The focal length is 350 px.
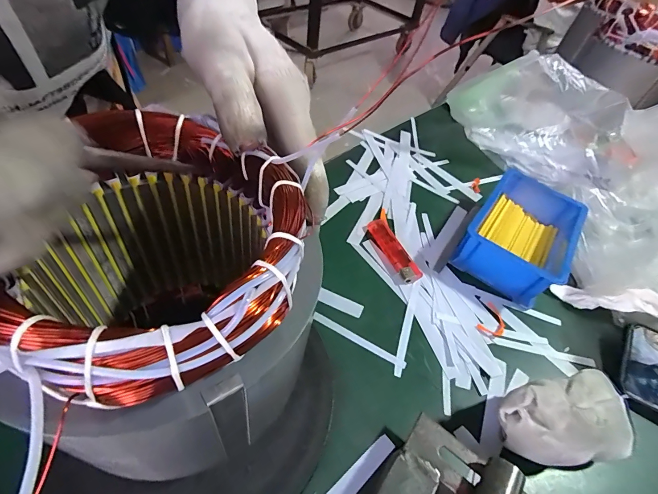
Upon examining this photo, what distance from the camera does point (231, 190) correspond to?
0.643ft

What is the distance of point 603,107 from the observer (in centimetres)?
47.5

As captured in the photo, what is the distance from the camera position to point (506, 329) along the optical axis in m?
0.337

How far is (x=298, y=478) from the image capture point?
0.228 m

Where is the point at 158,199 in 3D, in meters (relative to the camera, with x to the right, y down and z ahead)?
(-0.100, -0.028, 0.204)

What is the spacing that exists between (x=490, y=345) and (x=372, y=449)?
0.482 feet

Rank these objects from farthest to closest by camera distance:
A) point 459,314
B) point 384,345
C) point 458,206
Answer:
point 458,206
point 459,314
point 384,345

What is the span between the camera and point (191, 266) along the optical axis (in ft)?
0.845

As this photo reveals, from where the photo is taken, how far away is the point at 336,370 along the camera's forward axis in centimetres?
28.7

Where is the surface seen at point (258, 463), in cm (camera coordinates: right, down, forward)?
(-4.5, 14.0, 22.5)

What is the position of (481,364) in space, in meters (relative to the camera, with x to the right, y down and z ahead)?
(0.135, 0.104, 0.309)

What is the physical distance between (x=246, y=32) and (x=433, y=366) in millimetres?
281

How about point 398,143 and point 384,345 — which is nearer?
point 384,345

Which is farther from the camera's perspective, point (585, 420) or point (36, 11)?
point (585, 420)

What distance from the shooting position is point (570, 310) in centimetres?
36.7

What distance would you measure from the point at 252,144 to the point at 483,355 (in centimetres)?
27.2

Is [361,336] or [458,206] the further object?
[458,206]

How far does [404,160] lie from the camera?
1.608 feet

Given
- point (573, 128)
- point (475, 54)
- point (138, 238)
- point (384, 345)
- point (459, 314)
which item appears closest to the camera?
point (138, 238)

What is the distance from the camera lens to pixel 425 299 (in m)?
0.345

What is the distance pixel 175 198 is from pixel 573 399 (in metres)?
0.292

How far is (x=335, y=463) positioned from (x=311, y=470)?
0.021 meters
